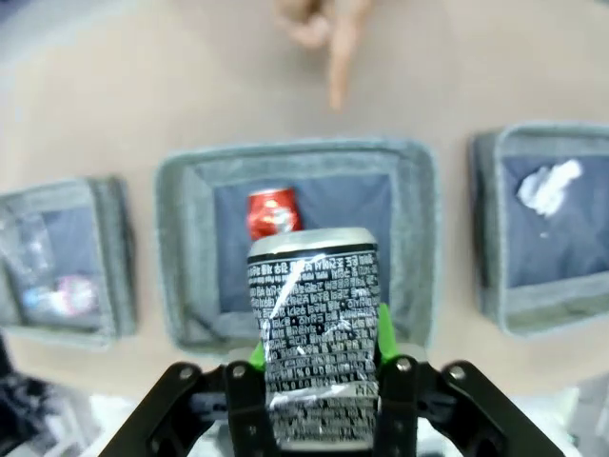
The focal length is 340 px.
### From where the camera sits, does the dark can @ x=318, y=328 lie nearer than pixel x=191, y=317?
Yes

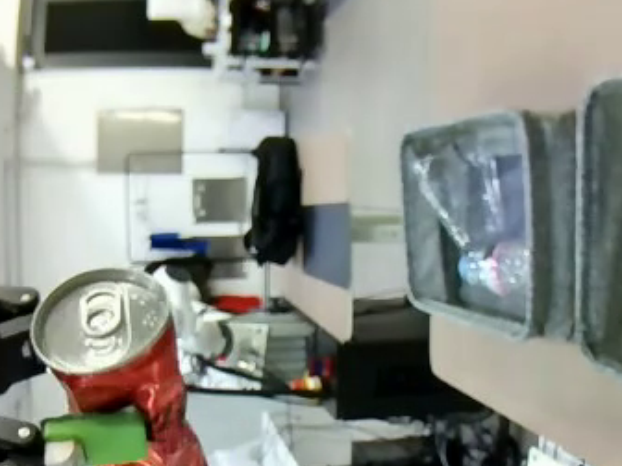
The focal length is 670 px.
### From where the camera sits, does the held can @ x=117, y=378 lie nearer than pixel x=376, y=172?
Yes

